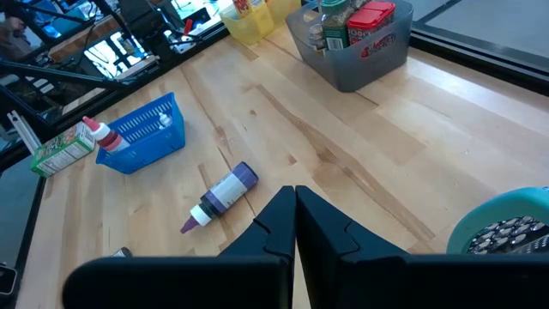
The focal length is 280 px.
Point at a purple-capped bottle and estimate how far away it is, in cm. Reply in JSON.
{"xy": [237, 183], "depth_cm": 36.0}
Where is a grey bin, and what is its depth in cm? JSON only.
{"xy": [349, 71], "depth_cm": 40.6}
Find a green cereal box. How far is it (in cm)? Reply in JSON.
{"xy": [71, 145], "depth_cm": 58.3}
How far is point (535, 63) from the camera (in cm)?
33.5
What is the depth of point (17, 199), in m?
0.585
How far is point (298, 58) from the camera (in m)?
0.557
